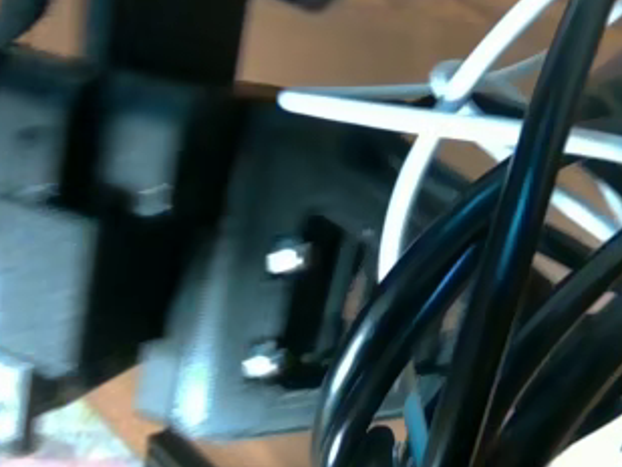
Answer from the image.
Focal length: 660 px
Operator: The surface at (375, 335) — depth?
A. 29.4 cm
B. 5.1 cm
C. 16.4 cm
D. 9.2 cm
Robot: D
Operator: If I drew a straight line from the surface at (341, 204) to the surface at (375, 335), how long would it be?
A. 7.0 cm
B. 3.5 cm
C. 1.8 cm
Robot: B
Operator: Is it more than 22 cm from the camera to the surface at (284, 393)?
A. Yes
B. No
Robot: B
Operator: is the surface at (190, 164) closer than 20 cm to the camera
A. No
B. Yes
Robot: B
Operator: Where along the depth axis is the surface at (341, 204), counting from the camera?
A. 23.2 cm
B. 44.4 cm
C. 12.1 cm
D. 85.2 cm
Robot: C
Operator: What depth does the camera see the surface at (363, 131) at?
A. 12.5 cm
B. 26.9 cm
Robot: A
